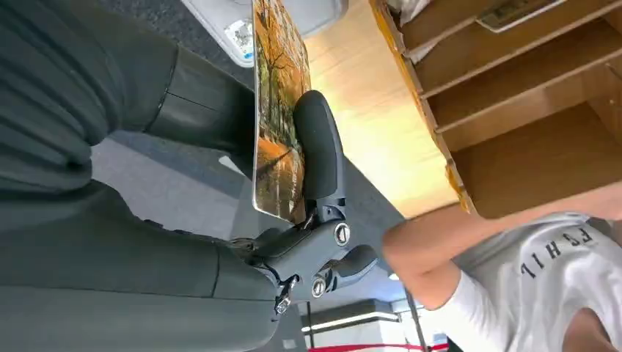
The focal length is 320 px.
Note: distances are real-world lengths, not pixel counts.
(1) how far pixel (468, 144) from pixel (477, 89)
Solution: Roughly 7.1 centimeters in a straight line.
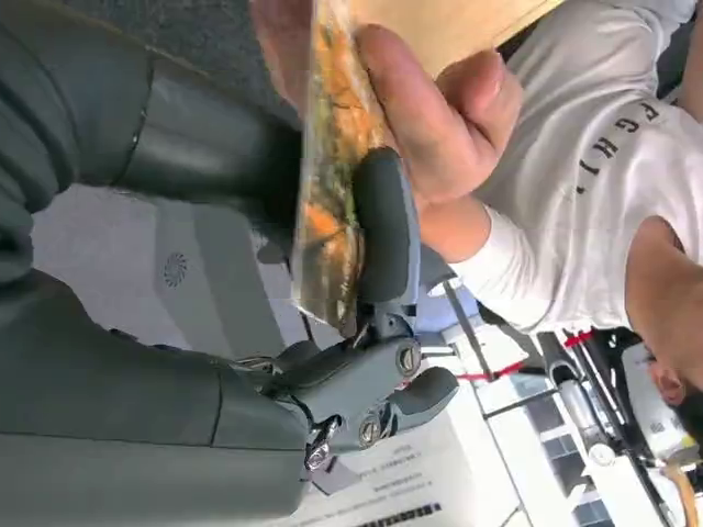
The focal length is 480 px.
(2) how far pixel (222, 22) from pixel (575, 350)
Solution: Roughly 150.9 centimeters in a straight line.
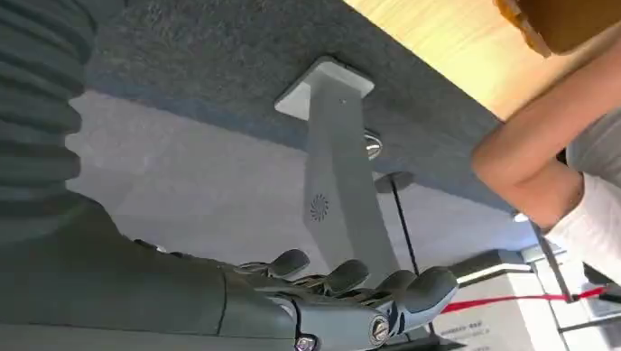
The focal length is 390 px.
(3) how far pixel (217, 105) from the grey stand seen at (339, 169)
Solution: Roughly 57.5 centimeters in a straight line.
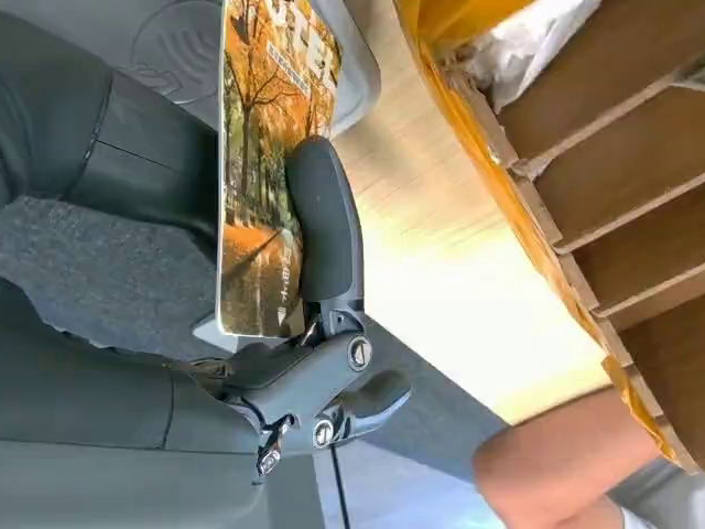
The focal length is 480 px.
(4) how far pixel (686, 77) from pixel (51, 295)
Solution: Roughly 143.2 centimeters in a straight line.
